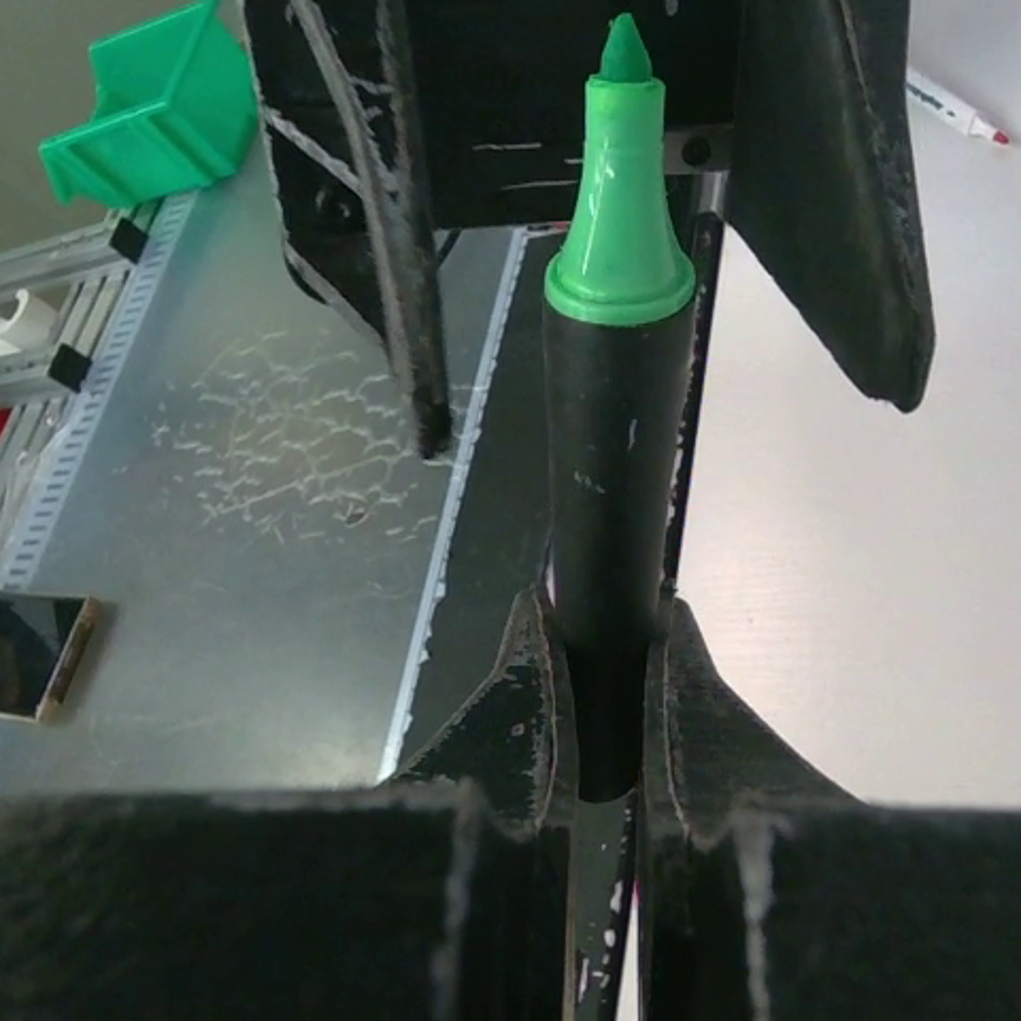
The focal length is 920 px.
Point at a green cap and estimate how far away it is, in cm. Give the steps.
Pixel: (617, 275)
Endpoints: (611, 325), (661, 83)
Apparent span = √((661 - 611)² + (325 - 83)²) = 247 px
True span ≈ 2.4 cm
Distance = focal length × true span / apparent span = 920 × 2.4 / 247 = 8.9 cm
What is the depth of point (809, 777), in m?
0.082
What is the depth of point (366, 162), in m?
0.115
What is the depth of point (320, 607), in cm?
48.2
